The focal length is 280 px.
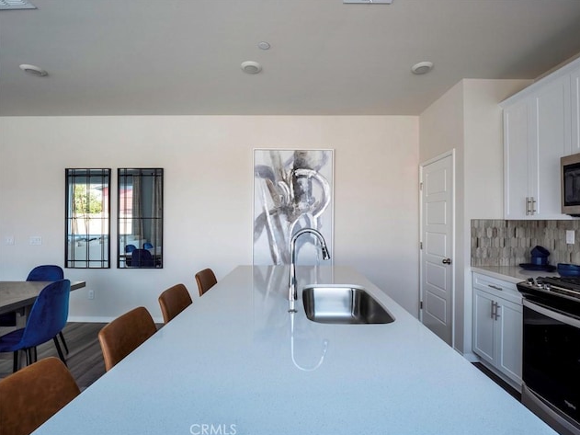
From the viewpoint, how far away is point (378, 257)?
11.9 feet

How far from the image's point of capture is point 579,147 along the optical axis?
1.95 m

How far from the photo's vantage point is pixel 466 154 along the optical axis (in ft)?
8.75

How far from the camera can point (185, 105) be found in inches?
133

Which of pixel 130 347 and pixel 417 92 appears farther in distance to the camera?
pixel 417 92

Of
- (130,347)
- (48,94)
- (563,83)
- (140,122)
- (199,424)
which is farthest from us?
(140,122)

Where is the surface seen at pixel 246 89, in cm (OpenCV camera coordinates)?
(-46, -135, 294)

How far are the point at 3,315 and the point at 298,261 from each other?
110 inches

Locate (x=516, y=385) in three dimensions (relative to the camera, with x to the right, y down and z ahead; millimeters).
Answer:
(1752, 1303, 2154)

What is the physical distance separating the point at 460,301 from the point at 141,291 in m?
3.75

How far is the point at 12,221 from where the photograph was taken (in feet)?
12.3

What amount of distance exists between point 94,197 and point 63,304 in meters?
1.91

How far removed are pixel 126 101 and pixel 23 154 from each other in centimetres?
180

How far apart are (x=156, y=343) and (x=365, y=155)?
331cm

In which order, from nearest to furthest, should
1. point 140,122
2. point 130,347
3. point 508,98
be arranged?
point 130,347 < point 508,98 < point 140,122

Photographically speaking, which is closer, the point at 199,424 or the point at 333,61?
the point at 199,424

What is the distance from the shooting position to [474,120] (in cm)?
268

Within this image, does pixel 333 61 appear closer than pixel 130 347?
No

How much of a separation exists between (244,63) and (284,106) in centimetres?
97

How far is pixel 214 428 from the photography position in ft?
1.85

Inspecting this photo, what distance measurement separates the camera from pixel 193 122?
12.1ft

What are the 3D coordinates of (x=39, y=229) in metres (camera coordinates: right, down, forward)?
(-3.32, 0.16, 3.72)

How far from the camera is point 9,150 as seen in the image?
3.75 m
